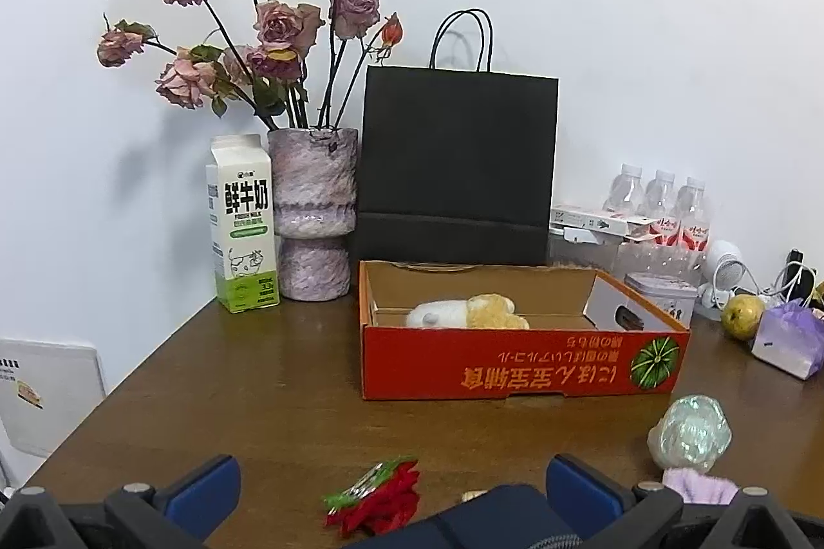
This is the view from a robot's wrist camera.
To end up at the milk carton at [241, 170], should the purple pouch be nudged left or right?
(A) left
(B) right
(A) left
From what you can see, is the vase too wide to fit between fingers opened to 20 cm?
(A) No
(B) Yes
(A) No
To get the black paper bag at [455, 174] over to the vase, would it have to go right or left in the image?
(A) left
(B) right
(A) left
Looking at this image, is the box at [598, 339] placed to the right or the left of the milk carton at [241, 170]?
(A) left
(B) right
(B) right
Should the milk carton at [241, 170] go down or up in the frame in order to reach the purple pouch?
(A) down
(B) up
(A) down
